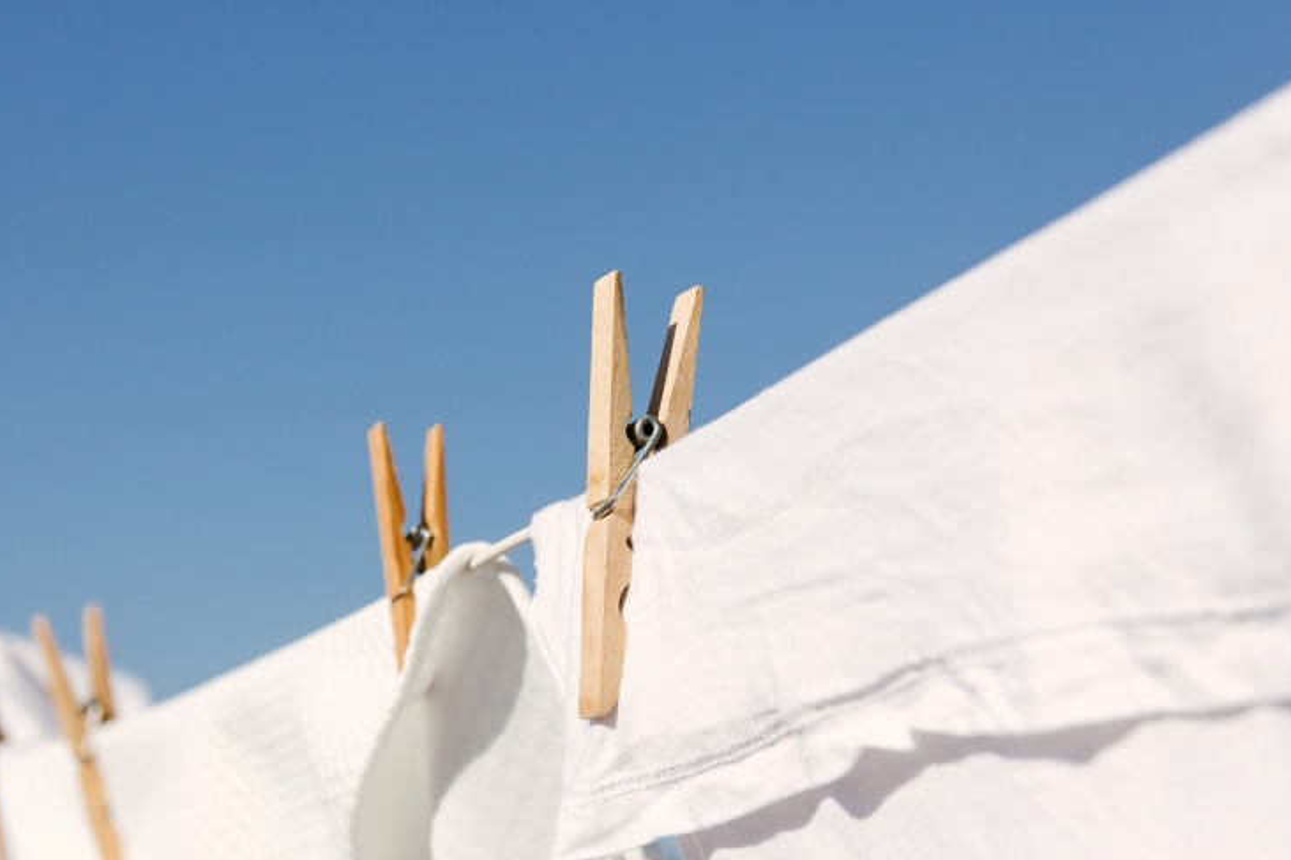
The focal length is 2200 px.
**Need depth of the wooden clothespin near (620, 470) from the camera.**
35.5 centimeters

**What is the true length of the wooden clothespin near (620, 470), not its size in pixels?**
7.1 centimeters

